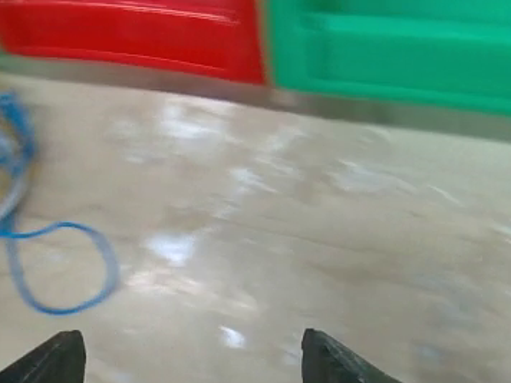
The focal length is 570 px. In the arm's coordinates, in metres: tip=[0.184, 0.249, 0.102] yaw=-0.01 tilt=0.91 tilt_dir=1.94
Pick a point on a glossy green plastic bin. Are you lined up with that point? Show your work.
Glossy green plastic bin: at (460, 2)
Going straight down, the gripper lands at: (286, 310)
Offset right in the picture: about 0.063 m
Offset up in the picture: about 0.108 m
Picture right, in the arm's axes = (cos(yaw), sin(yaw)) = (cos(-0.01), sin(-0.01)) = (1.000, -0.010)
Picture up, in the arm's axes = (-sin(yaw), cos(yaw)) = (0.010, 1.000)
Move = offset right * picture right + offset up * picture up = 0.063 * (1.000, -0.010) + 0.108 * (0.010, 1.000) = (0.064, 0.107) m
Target = tip + move = (0.184, 0.249) + (0.064, 0.107) = (0.248, 0.356) m
Distance to move = sqrt(0.064^2 + 0.107^2) = 0.125 m
Lined up (within 0.02 m)? 0.125 >= 0.02, so no
